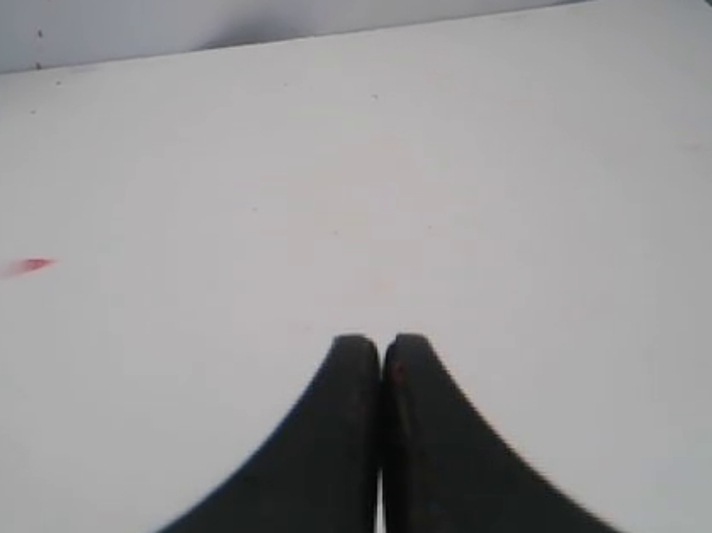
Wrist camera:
Identify whichever of the surface at 434,464 and the surface at 230,465 lies farther from the camera. -> the surface at 230,465
distance the surface at 230,465 and the surface at 187,94 -> ~37.8cm
How far do you reckon the surface at 711,469 is from the surface at 527,372? -> ~8.3cm
In this image, which is closer: the surface at 527,372 or the surface at 68,43? -> the surface at 527,372
The surface at 5,21 or the surface at 711,469: which one is nearer the camera? -> the surface at 711,469
Please determine how far apart the surface at 434,464 and the surface at 5,21 are. -> ~73.5cm
